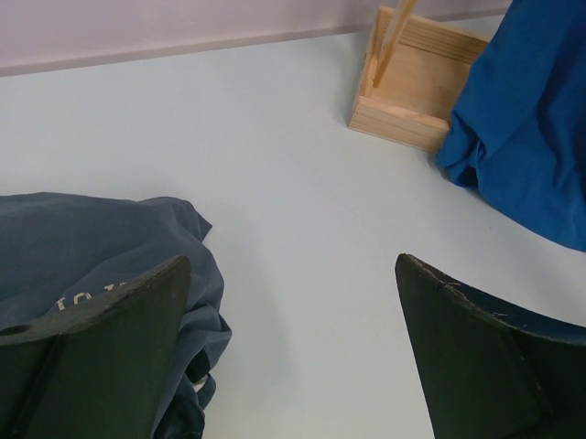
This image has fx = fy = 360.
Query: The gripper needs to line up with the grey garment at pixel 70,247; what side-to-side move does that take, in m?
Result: 0.206 meters left
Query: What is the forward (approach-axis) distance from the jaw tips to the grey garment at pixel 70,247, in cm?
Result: about 11.0 centimeters
